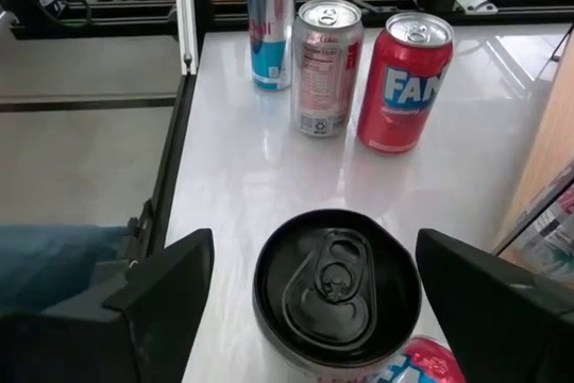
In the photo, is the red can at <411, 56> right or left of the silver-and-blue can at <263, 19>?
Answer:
Right
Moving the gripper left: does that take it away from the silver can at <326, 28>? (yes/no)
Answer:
Yes
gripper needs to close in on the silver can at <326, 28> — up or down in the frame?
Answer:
Up
